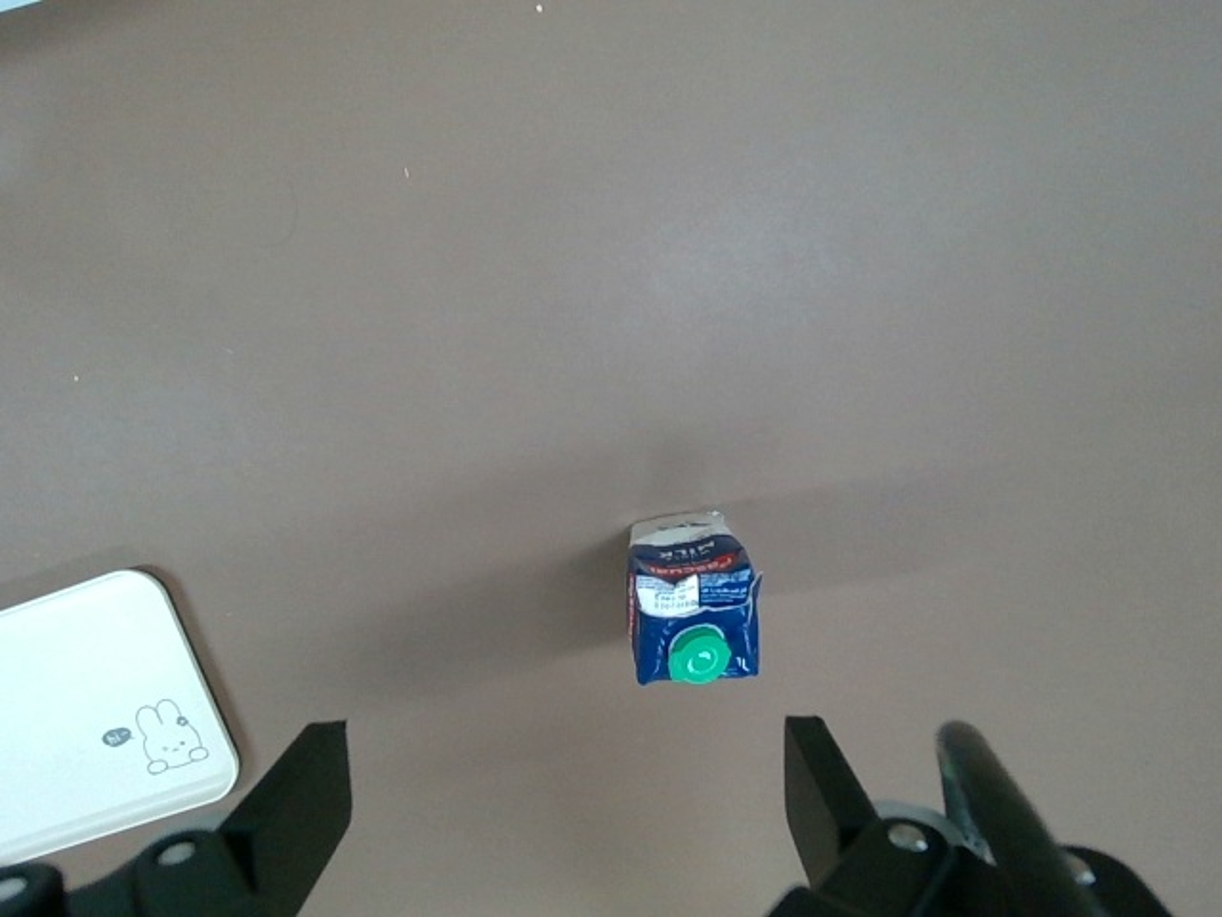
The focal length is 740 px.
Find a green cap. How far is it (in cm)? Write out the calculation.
Position in the image: (697, 650)
Opposite edges: (669, 654), (730, 654)
Span in the image = 730 − 669 = 61 px
Actual span ≈ 3.4 cm
Distance = focal length × actual span ÷ span in the image = 740 × 3.4 ÷ 61 = 41.2 cm
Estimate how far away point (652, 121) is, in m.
0.55
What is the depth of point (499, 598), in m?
0.62
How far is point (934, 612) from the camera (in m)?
0.60
